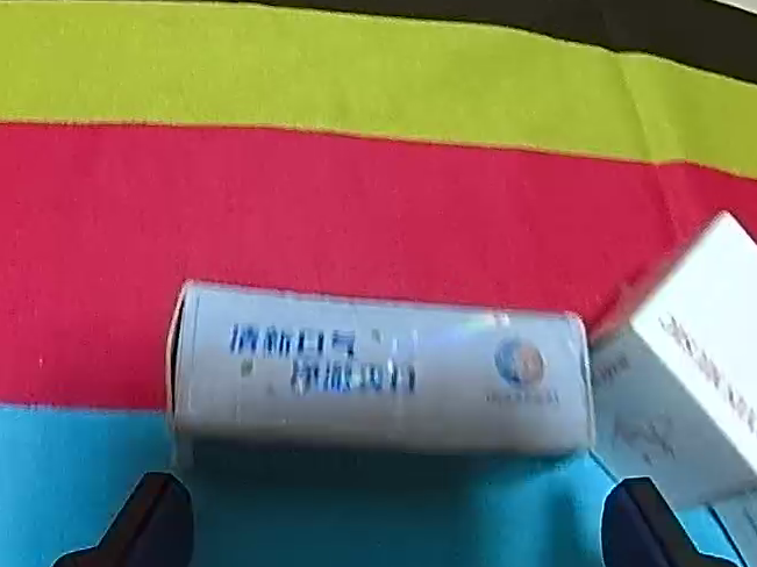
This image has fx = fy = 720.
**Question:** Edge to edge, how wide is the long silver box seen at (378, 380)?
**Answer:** 2.4 cm.

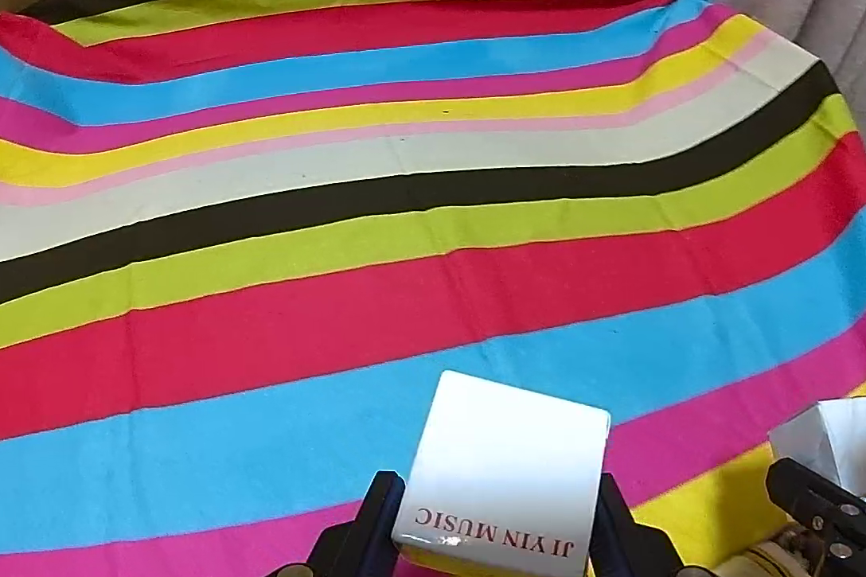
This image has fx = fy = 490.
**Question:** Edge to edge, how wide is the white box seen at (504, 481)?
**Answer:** 4.0 cm.

